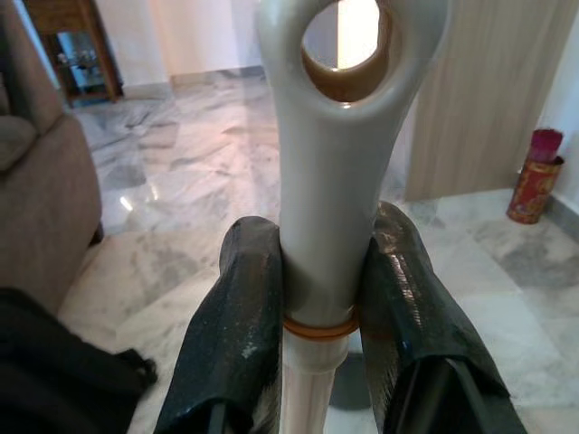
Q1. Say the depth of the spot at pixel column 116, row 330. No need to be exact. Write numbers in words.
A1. ninety-nine centimetres

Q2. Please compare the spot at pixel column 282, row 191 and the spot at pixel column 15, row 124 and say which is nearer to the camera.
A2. the spot at pixel column 282, row 191

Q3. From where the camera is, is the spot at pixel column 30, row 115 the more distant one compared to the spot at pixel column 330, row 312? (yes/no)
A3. yes

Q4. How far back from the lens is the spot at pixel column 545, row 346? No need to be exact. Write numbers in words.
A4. eighty-seven centimetres

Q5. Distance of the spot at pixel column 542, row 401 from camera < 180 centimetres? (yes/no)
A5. yes

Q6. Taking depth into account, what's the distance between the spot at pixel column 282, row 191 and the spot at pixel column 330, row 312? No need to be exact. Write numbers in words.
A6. three centimetres

